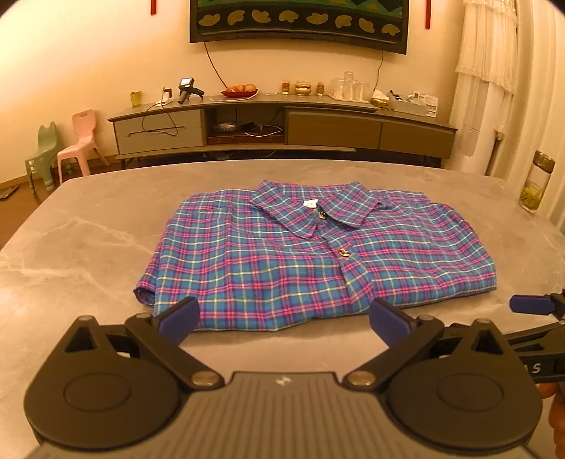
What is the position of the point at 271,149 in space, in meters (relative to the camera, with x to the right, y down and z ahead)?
(-0.092, -0.550, 1.506)

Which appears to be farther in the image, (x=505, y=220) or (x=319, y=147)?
(x=319, y=147)

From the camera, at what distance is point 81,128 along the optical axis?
1.57m

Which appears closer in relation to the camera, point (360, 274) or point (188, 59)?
point (360, 274)

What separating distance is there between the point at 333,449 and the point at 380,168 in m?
0.59

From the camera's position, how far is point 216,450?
41mm

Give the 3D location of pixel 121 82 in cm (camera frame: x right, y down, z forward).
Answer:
(-124.8, -120.6, 143.1)

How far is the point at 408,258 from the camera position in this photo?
0.29 meters

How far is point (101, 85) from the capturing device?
1.41 m

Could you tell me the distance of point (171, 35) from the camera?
126.6 centimetres

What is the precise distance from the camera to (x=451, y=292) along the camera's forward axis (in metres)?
0.25

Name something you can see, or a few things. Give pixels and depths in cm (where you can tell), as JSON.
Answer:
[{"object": "grey marble table", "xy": [80, 248], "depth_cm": 30.2}, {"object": "long low cabinet", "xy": [283, 126]}, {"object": "glass jar", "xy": [536, 182]}]

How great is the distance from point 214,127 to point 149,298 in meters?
1.52

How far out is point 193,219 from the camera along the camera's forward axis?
0.34m

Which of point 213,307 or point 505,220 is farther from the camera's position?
point 505,220

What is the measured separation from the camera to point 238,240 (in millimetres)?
307

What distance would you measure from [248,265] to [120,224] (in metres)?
0.24

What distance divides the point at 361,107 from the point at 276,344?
1.54 m
